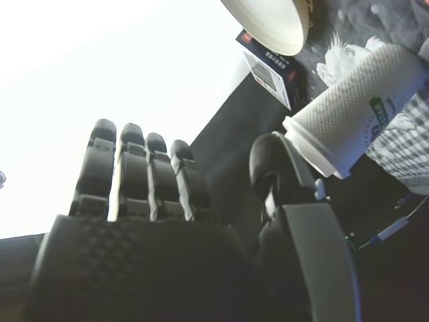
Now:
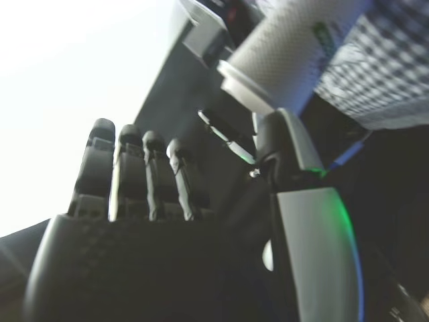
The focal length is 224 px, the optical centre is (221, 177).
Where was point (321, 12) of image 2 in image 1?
[378, 89]
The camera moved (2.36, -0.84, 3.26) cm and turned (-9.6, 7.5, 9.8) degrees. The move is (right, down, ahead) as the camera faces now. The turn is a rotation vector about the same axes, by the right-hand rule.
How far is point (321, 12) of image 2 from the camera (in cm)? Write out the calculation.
Same point in image 1: (378, 89)
Lens distortion: too large to triangulate
Depth by eye ≈ 17.2 cm
